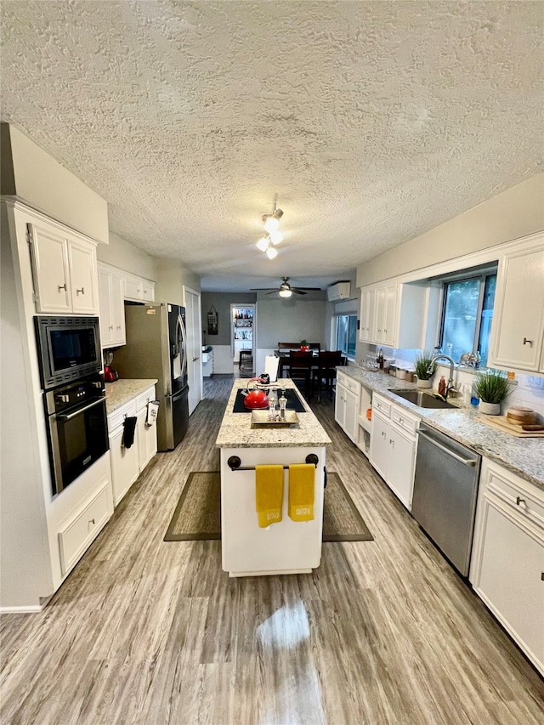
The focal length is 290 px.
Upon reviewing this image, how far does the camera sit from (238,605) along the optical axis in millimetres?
1646

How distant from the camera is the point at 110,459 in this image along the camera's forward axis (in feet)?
7.43

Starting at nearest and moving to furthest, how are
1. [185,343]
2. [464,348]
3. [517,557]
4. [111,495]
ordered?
1. [517,557]
2. [111,495]
3. [464,348]
4. [185,343]

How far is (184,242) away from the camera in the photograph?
10.9ft

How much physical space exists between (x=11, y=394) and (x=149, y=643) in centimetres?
144

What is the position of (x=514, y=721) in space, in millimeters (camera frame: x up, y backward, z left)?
(-1470, -1173, -995)

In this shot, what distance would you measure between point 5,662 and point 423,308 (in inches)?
166

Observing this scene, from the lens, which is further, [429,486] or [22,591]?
[429,486]

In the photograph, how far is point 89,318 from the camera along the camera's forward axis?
193 centimetres

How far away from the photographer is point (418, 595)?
171 centimetres

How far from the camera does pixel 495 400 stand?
2217 mm

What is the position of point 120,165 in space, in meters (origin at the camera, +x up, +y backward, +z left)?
(1.16, -1.68, 0.89)

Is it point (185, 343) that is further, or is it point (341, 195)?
point (185, 343)

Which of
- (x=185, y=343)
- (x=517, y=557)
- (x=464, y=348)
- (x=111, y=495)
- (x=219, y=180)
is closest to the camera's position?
(x=517, y=557)

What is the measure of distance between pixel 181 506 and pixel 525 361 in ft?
9.15

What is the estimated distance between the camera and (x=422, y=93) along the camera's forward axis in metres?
1.12

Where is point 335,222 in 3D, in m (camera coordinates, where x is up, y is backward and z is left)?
(1.28, -2.61, -0.58)

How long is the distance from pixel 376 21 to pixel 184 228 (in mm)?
2306

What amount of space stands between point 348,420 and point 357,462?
0.76 metres

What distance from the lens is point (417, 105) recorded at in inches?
46.7

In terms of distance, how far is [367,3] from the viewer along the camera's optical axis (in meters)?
0.81

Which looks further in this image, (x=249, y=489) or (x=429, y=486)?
(x=429, y=486)

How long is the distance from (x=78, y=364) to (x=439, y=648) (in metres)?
2.53
